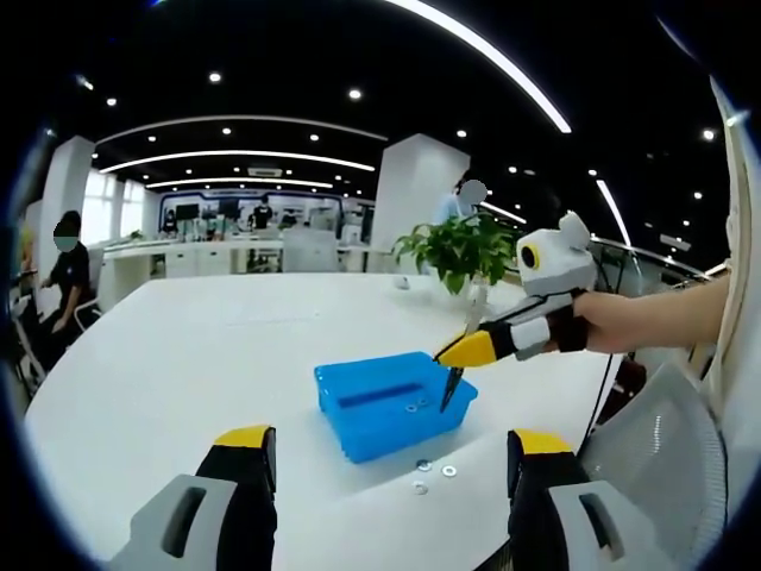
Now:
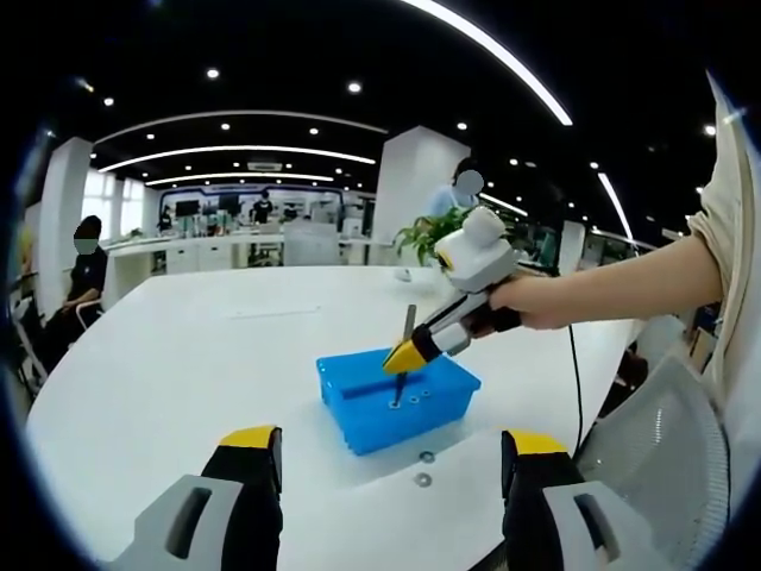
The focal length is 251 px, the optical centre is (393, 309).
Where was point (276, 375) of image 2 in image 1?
[274, 382]
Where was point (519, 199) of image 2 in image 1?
[517, 207]
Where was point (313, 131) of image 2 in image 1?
[313, 137]
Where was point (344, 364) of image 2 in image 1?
[342, 372]
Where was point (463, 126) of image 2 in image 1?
[462, 134]
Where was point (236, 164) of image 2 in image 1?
[236, 169]
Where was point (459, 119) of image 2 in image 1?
[458, 126]
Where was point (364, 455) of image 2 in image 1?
[361, 463]
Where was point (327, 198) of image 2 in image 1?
[326, 204]
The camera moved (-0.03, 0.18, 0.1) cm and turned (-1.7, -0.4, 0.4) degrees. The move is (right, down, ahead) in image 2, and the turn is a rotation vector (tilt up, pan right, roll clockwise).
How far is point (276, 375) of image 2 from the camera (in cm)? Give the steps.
In image 1: (274, 382)
Lens distortion: too large to triangulate
Depth by eye ≈ 32.8 cm
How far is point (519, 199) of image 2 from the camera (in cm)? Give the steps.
In image 1: (517, 207)
Lens distortion: too large to triangulate
Depth by eye ≈ 411.6 cm
